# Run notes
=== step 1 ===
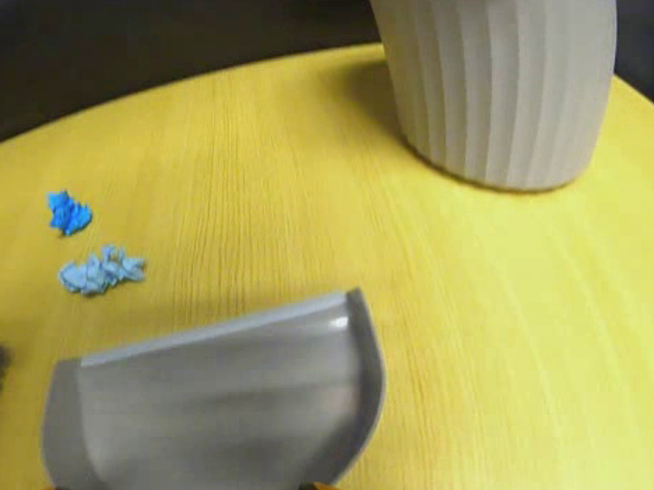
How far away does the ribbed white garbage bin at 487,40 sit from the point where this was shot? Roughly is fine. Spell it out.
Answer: twenty-five centimetres
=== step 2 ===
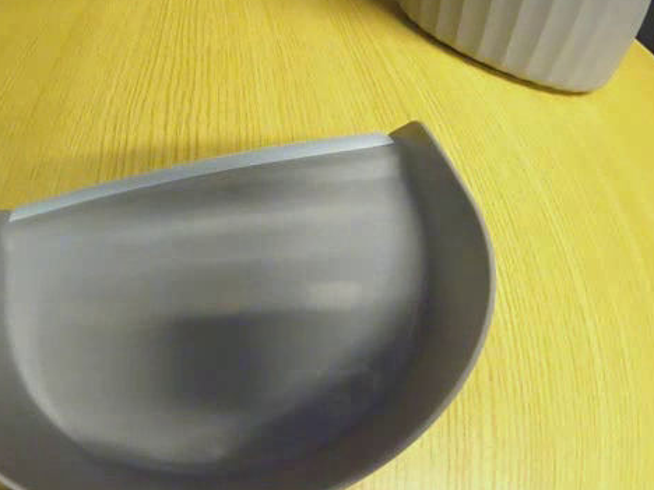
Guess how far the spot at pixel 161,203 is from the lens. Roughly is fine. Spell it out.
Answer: eighteen centimetres
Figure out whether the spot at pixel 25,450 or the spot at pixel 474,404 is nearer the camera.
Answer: the spot at pixel 25,450
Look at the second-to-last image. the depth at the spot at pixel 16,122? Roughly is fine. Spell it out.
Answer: fifty-eight centimetres
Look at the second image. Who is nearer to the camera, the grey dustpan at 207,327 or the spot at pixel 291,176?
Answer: the grey dustpan at 207,327
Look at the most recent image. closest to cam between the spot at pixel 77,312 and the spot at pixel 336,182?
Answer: the spot at pixel 77,312
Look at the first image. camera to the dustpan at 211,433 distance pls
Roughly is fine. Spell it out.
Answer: twenty-three centimetres
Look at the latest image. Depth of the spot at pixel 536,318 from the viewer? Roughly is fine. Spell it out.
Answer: twenty-one centimetres
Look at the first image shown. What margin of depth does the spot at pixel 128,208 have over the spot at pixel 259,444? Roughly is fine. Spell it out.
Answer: nineteen centimetres
